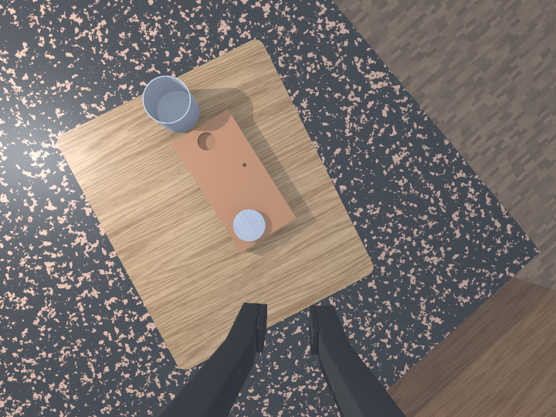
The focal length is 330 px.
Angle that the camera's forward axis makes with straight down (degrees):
3°
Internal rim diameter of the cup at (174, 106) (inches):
2.3 inches
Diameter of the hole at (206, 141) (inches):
1.0 inches
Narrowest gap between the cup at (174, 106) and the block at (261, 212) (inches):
0.4 inches
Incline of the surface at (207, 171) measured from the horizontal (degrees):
0°
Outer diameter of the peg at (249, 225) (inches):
1.8 inches
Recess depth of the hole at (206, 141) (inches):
0.3 inches
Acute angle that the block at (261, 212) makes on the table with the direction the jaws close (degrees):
56°
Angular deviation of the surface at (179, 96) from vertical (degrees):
90°
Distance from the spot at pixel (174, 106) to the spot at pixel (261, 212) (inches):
7.8 inches
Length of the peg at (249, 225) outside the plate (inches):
0.3 inches
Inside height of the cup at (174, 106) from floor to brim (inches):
2.2 inches
